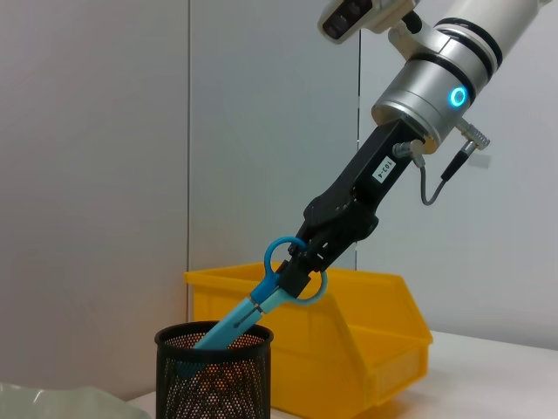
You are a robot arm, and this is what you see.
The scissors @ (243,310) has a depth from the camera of 38.2 centimetres.
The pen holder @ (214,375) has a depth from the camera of 33.3 centimetres.
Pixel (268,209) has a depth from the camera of 70.8 centimetres.
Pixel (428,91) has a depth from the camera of 38.1 centimetres.
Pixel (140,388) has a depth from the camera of 54.3 centimetres.
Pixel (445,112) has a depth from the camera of 38.2 centimetres.
